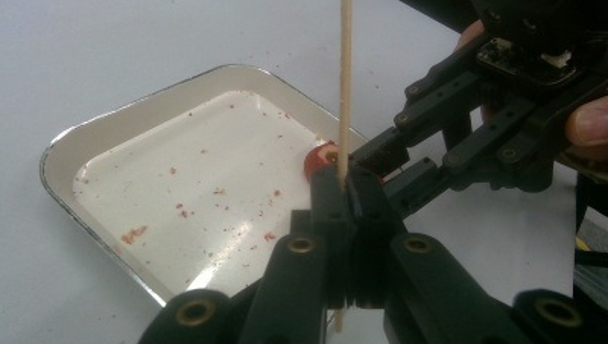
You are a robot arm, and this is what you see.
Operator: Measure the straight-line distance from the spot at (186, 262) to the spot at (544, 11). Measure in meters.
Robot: 0.181
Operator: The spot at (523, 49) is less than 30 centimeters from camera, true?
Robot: Yes.
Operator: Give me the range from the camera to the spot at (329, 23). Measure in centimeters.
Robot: 35.4
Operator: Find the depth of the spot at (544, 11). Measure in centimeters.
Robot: 12.5
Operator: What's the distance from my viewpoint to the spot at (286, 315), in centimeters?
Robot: 5.3
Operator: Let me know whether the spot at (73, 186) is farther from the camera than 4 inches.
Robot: Yes.
